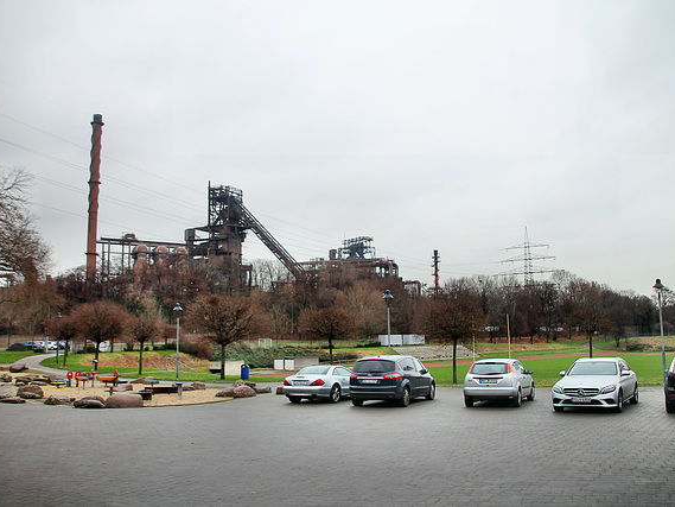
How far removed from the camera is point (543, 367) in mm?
40844

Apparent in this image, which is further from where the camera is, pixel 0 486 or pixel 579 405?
pixel 579 405

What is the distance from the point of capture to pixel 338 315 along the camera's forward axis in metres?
39.3

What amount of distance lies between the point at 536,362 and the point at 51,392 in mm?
37923

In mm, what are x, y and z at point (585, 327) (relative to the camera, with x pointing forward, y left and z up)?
(40932, -18107, -5383)

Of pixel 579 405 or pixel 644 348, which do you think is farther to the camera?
pixel 644 348

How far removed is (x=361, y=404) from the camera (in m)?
19.7

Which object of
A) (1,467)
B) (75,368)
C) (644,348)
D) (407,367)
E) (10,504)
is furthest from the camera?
(644,348)

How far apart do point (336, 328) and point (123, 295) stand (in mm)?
46686

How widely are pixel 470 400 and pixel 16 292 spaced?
32.4 meters

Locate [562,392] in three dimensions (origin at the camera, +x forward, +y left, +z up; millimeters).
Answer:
(16168, -6507, -4013)

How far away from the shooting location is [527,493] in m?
7.56

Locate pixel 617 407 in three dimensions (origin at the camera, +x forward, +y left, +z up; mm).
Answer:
(15811, -7890, -4352)

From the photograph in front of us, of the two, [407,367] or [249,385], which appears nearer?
[407,367]

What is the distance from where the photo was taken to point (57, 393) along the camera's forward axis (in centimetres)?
2414

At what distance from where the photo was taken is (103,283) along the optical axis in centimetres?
7791

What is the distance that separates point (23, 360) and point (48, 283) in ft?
36.7

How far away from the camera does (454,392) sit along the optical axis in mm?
24237

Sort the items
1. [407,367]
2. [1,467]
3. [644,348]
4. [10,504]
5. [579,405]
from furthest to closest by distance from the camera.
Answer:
[644,348]
[407,367]
[579,405]
[1,467]
[10,504]

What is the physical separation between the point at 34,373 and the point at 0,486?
106ft

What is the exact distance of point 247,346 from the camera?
6123 centimetres

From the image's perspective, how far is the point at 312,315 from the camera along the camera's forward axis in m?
40.1

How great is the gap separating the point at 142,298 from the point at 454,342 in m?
53.2
